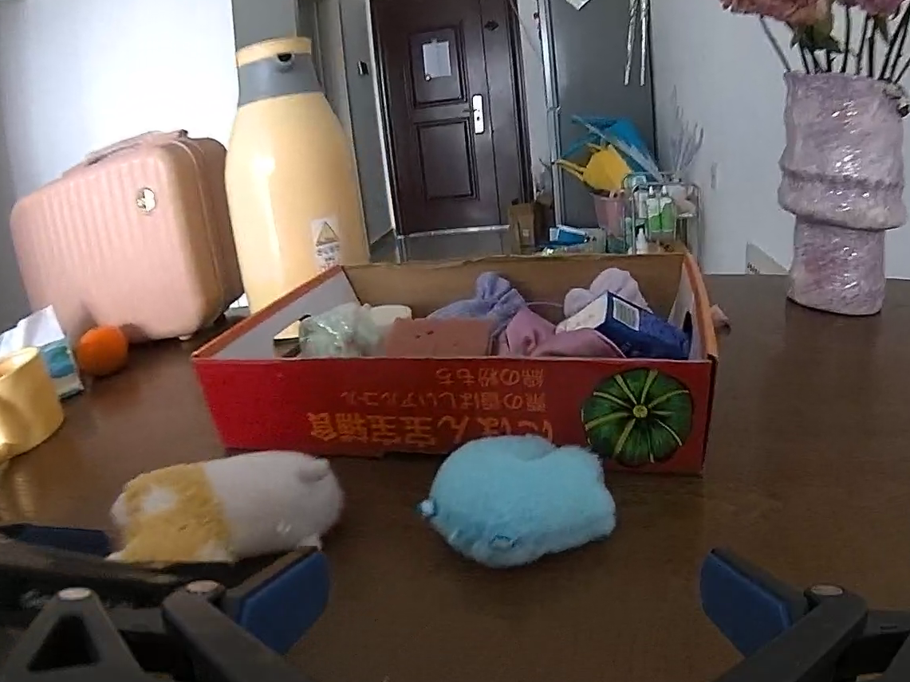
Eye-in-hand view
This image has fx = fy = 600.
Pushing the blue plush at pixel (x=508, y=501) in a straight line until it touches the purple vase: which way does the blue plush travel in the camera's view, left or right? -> right
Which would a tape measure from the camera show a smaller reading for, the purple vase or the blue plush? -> the blue plush
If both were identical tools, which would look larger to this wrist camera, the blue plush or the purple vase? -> the blue plush
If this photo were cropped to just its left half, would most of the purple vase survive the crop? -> no
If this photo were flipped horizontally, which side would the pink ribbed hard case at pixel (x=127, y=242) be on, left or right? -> right
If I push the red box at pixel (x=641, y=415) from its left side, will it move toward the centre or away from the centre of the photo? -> away from the centre
